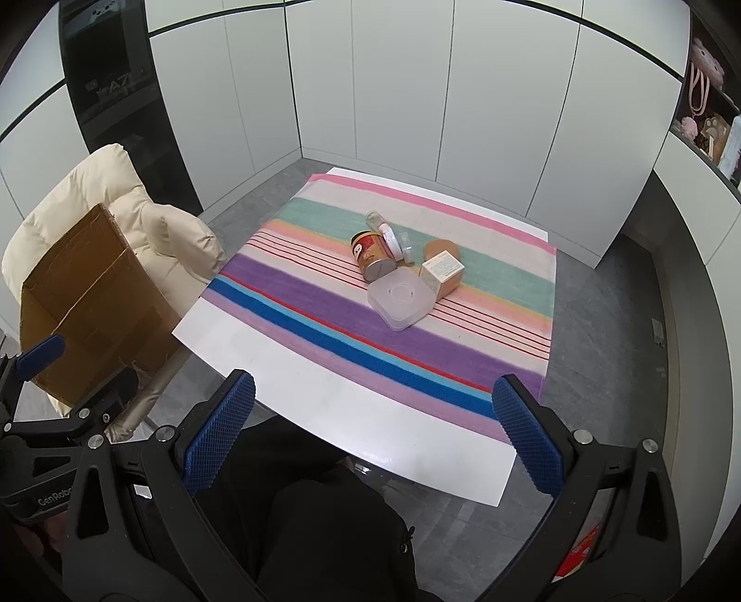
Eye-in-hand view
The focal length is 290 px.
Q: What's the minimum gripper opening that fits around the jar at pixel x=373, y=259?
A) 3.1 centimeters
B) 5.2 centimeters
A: B)
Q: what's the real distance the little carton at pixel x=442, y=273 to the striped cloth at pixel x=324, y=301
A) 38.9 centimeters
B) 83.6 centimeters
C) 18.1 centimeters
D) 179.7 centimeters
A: C)
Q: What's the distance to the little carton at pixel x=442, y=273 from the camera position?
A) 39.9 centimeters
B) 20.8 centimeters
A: A)
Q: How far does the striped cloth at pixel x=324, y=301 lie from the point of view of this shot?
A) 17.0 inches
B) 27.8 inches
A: A)
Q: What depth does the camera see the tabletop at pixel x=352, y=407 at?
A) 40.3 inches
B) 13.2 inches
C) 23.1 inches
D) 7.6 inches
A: B)
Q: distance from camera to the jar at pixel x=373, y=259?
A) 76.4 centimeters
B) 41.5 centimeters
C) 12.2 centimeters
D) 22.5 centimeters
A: B)
